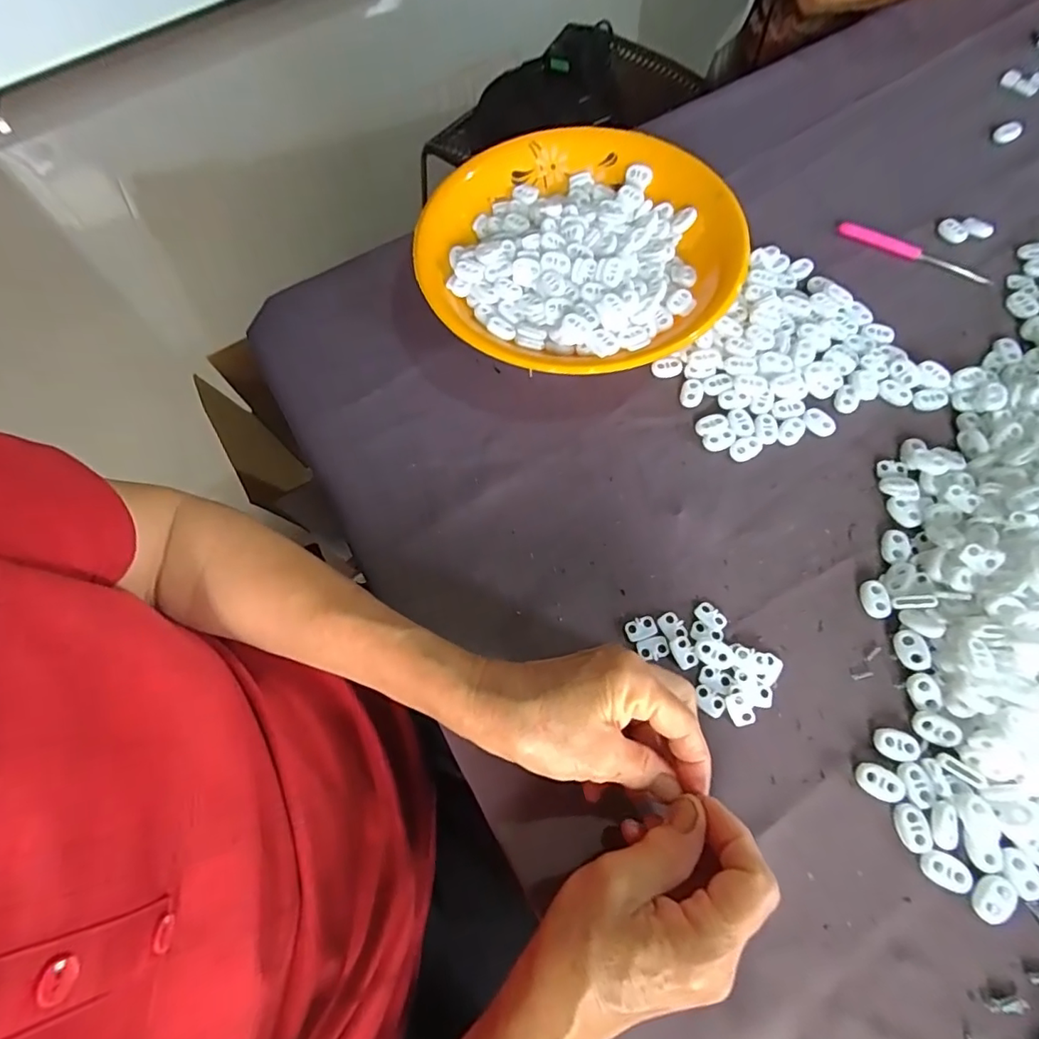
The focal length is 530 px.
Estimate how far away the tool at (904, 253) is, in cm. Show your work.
Opposite edges: (836, 226), (990, 282)
Real span across the line of sight ≈ 12.8 cm
Span in pixels = sqrt((990 - 836)^2 + (282 - 226)^2) = 164 px
Distance = focal length * real span / span in pixels = 530 * 12.8 / 164 = 41.4 cm
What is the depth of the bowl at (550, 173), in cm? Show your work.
Opposite edges: (412, 251), (751, 251)
Real span across the line of sight ≈ 26.1 cm
Span in pixels = 751 - 412 = 339 px
Distance = focal length * real span / span in pixels = 530 * 26.1 / 339 = 40.8 cm
